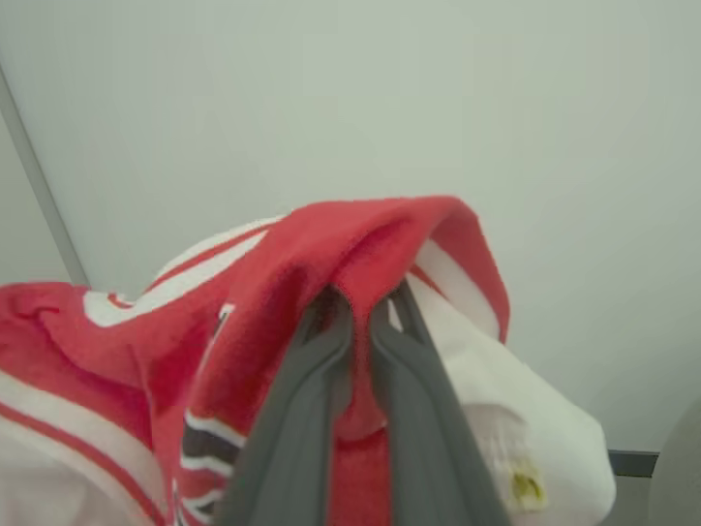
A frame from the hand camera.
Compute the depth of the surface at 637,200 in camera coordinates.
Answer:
About 604 millimeters from the camera.
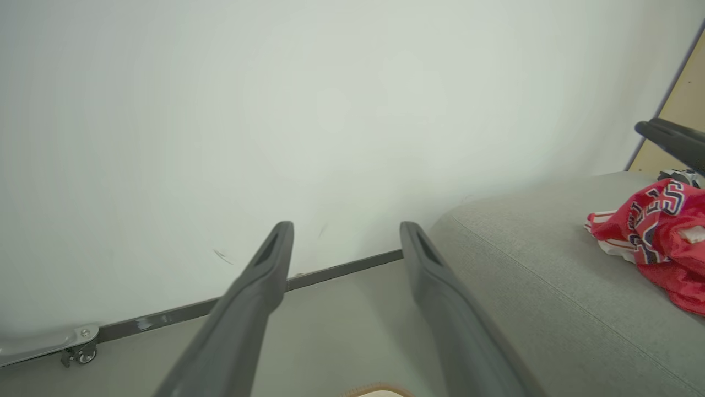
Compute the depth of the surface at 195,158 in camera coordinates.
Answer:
About 558 millimeters from the camera.
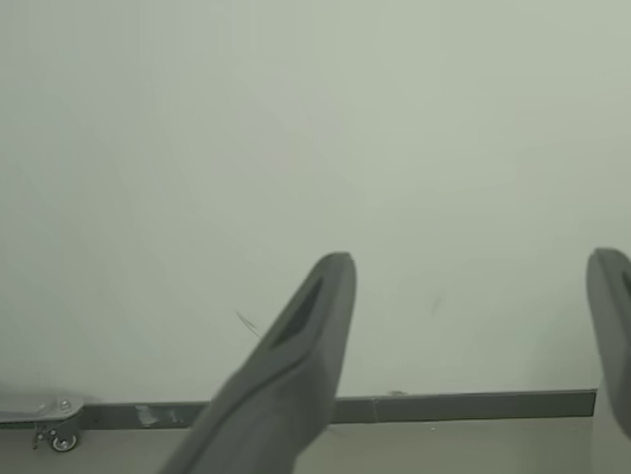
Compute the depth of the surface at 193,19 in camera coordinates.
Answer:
About 744 millimeters from the camera.
